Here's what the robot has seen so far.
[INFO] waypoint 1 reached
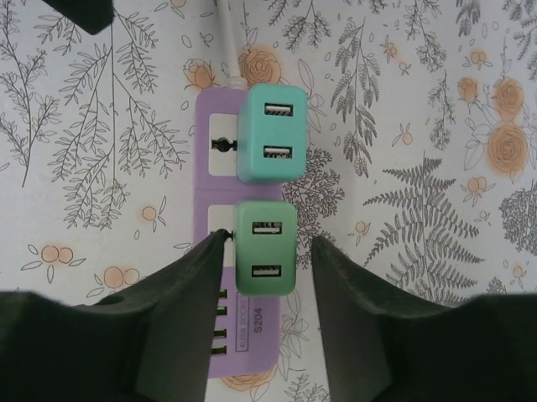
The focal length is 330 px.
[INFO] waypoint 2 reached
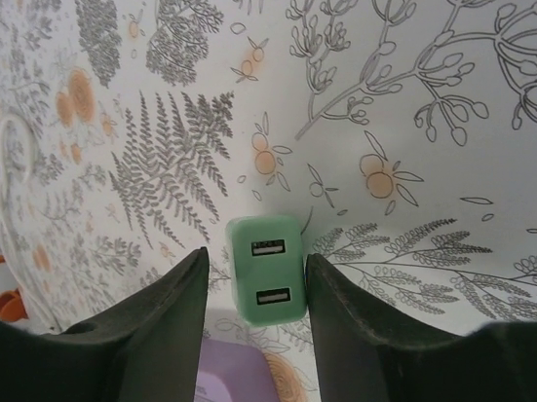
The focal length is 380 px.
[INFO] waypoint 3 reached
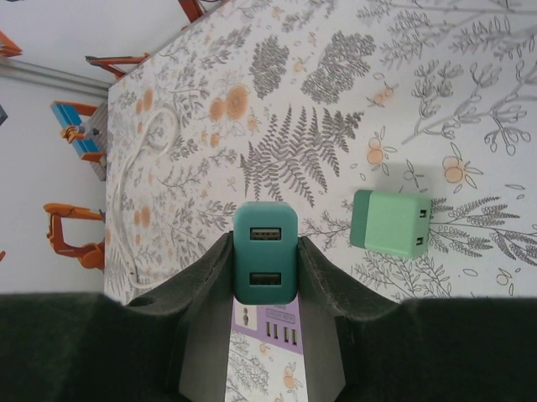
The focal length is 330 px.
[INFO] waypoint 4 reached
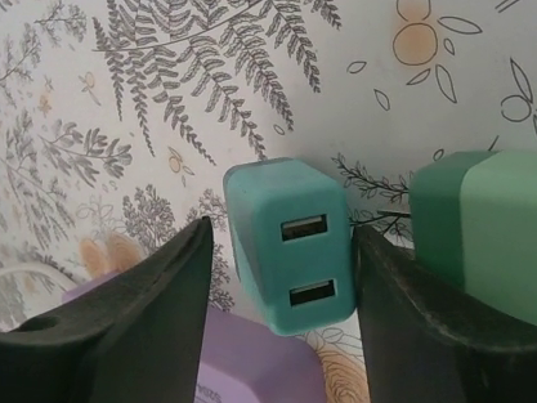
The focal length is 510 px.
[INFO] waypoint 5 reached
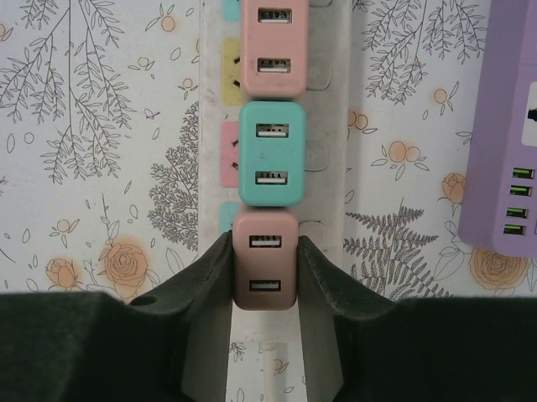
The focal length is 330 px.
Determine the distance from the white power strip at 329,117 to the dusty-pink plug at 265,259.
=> About 8.5 cm
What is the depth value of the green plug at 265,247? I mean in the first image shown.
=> About 13.7 cm
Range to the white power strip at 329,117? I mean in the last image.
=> About 17.1 cm
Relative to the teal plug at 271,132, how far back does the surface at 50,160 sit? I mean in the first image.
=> About 4.9 cm
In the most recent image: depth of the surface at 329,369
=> About 6.3 cm
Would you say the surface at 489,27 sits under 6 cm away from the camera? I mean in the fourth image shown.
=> No
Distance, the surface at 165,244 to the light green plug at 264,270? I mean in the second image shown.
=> About 13.7 cm
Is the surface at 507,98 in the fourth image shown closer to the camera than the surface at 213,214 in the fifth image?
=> Yes
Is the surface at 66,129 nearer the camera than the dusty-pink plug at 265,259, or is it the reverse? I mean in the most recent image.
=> The dusty-pink plug at 265,259
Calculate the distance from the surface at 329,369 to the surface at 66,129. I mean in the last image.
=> About 20.2 cm
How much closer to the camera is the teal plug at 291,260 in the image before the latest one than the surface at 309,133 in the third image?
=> 16.2 cm
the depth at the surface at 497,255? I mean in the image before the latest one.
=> About 10.2 cm
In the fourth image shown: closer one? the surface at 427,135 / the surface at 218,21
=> The surface at 427,135
